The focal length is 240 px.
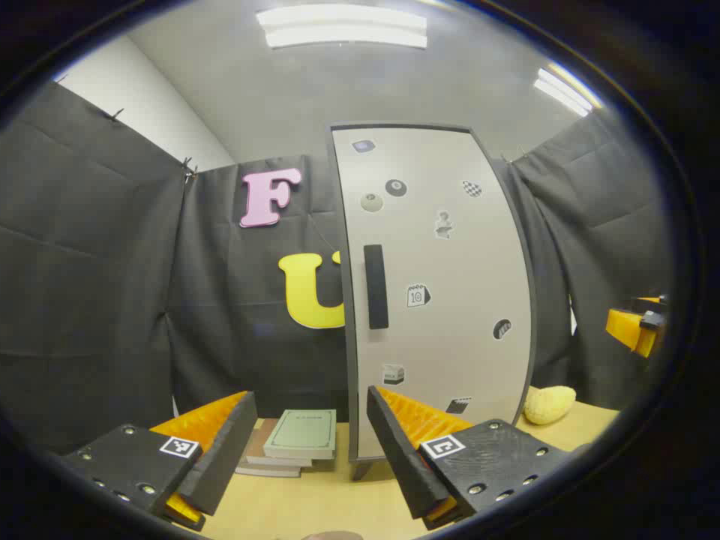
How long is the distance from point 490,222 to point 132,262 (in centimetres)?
121.4

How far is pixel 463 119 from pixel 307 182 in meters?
2.169

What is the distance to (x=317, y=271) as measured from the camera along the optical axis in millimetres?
951

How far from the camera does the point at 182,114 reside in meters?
1.231

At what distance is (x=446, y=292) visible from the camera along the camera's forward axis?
1.461 feet

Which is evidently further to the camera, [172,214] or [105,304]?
[172,214]

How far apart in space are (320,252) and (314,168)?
1.778 ft

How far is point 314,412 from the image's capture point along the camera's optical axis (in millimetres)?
696

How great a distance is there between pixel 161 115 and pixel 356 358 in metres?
2.170

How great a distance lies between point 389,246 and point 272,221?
0.740m

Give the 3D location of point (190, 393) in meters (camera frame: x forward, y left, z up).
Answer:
(0.735, 0.718, -0.643)

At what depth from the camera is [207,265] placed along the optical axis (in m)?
0.907

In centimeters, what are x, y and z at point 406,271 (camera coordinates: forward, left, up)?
(44.9, -8.8, -0.2)

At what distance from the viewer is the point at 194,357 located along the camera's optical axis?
0.783 meters

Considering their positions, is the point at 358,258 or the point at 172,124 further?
the point at 172,124

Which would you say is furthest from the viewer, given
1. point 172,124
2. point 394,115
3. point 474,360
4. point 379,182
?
point 394,115

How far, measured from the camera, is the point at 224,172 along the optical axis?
1088 millimetres

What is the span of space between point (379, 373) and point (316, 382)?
1.782ft

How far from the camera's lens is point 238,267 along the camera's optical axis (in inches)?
36.54

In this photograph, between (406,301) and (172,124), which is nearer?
(406,301)

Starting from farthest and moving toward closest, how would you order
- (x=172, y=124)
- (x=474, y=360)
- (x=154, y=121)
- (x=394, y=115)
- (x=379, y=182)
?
(x=394, y=115), (x=172, y=124), (x=154, y=121), (x=379, y=182), (x=474, y=360)

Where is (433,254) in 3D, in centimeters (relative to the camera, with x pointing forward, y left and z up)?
(46.0, -14.8, 3.4)

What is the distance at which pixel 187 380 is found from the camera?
2.446ft
